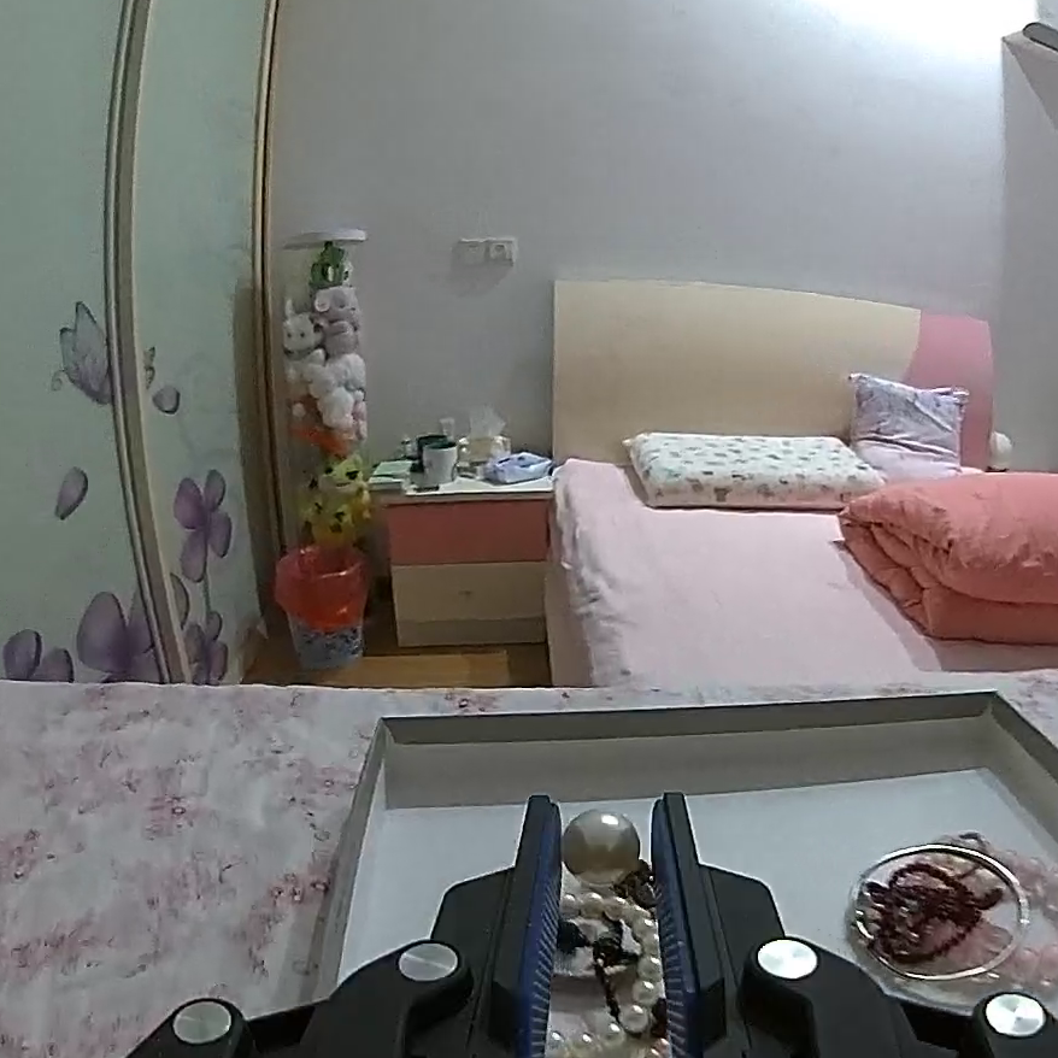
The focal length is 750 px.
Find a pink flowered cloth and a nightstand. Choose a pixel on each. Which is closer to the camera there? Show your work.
Pink flowered cloth: at (36, 869), depth: about 25.4 cm
Nightstand: at (471, 542), depth: about 197.4 cm
Compare the depths: 25.4 < 197.4
Closer to the camera: pink flowered cloth
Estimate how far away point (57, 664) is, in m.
1.030
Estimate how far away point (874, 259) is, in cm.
209.0
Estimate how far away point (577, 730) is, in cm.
34.7
